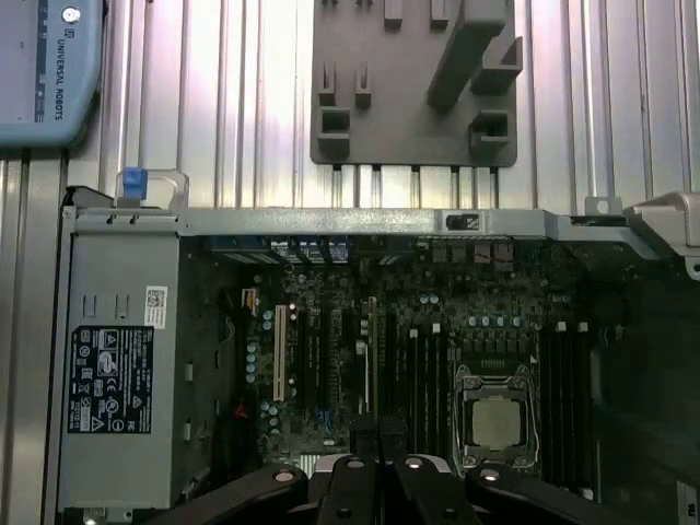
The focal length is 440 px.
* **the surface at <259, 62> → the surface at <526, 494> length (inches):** 18.0
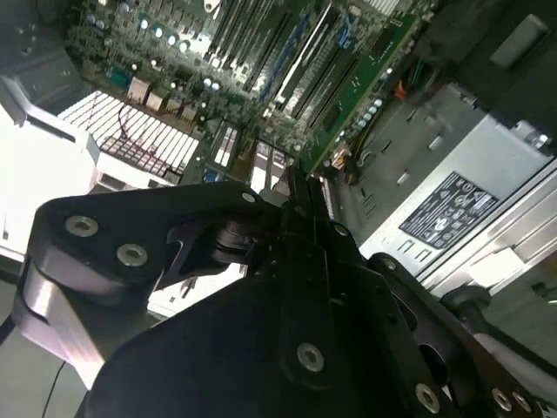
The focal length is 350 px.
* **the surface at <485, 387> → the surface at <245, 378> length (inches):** 2.4
